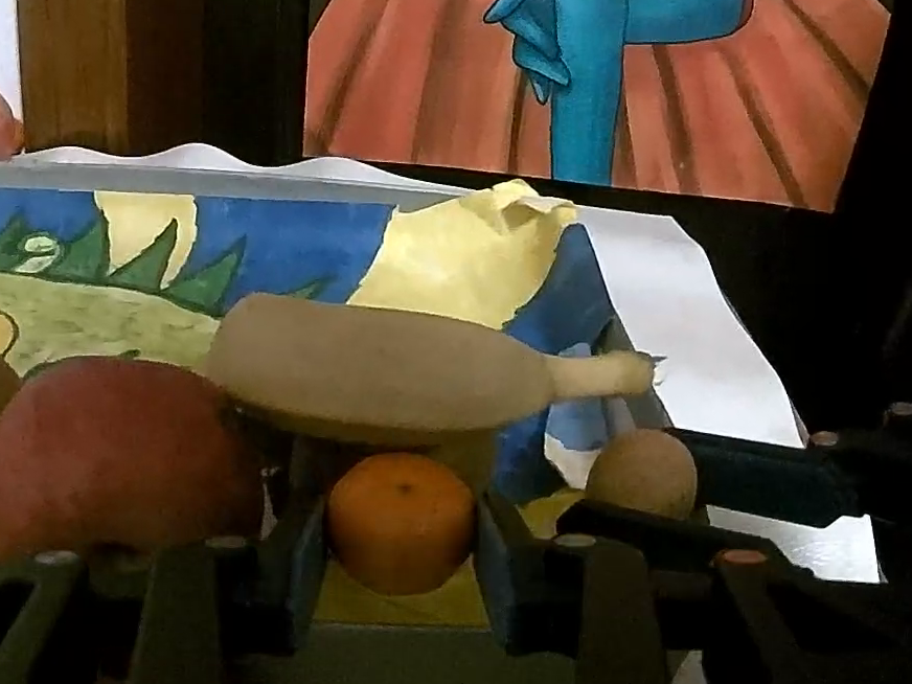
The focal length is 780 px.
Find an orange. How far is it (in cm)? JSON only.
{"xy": [401, 518], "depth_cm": 13.8}
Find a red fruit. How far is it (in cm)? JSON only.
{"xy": [139, 456], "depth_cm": 15.0}
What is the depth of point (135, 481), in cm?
14.8
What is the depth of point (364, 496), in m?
0.143
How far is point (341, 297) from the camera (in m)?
0.343
